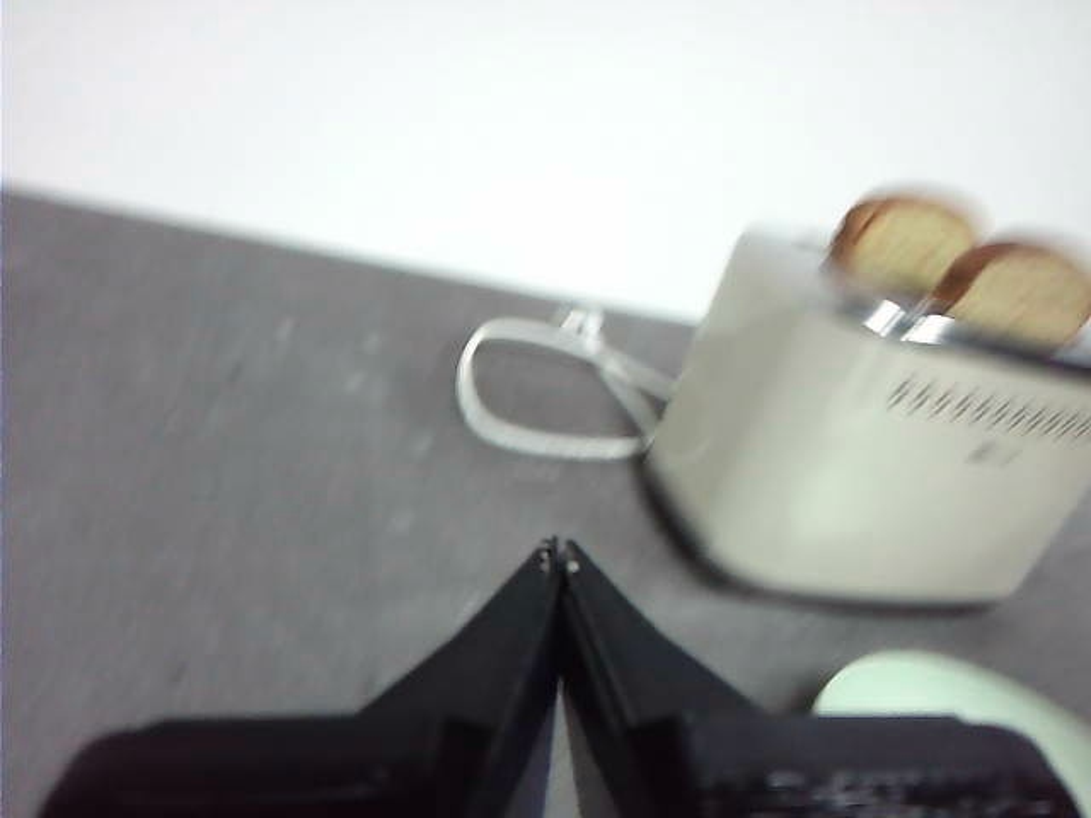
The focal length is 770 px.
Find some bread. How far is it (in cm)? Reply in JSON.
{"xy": [1016, 290], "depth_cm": 40.7}
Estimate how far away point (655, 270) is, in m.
0.884
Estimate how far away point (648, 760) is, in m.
0.065
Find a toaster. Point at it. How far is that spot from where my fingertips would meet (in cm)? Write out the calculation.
Where the fingertips would meet: pixel (557, 565), depth ≈ 13.3 cm
Toaster: pixel (854, 447), depth ≈ 39.6 cm
Ahead = object depth - fingertip depth = 39.6 - 13.3 = 26.3 cm
Right of the fingertips ≈ 15.2 cm
Down from the fingertips ≈ -0.8 cm
Distance = √(ahead² + right² + down²) = √(26.3² + 15.2² + (-0.8)²) = 30.4 cm
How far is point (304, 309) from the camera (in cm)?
65.1
